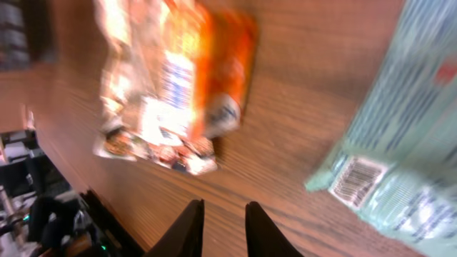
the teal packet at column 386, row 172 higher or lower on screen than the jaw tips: higher
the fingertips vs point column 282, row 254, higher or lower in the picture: higher
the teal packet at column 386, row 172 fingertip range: 0.073 m
